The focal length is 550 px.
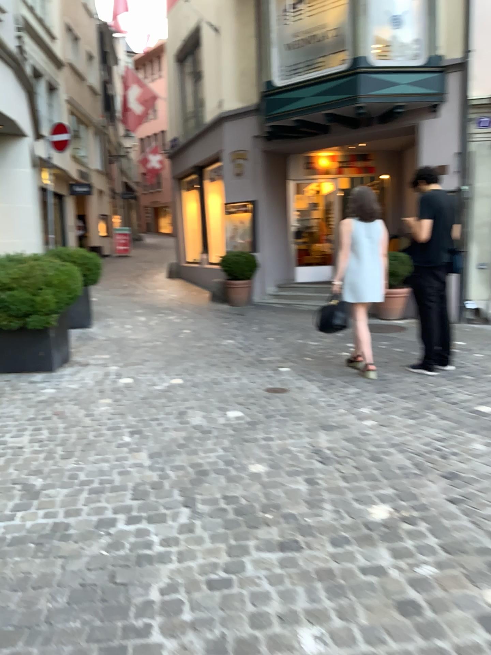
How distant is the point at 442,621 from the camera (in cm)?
183

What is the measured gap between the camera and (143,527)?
2.45 m

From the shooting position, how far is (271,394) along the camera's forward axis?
4523 mm

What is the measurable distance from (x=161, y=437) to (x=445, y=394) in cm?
238

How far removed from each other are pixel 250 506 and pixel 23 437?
171cm

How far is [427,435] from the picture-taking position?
3.55 meters

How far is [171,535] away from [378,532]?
902mm

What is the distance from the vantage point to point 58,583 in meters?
2.06

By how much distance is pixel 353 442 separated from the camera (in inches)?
135

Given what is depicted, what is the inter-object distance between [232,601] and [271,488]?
912mm

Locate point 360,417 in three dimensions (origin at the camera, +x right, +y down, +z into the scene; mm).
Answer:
(833, 694, 3934)

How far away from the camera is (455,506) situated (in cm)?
261

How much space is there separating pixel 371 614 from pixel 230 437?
177 cm

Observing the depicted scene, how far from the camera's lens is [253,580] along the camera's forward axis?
2.06m

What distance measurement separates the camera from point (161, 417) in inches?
155

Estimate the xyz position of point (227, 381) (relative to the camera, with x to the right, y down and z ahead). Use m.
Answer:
(-0.15, 0.54, 4.90)

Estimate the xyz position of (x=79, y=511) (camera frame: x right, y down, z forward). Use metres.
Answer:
(-0.78, 0.91, 2.60)
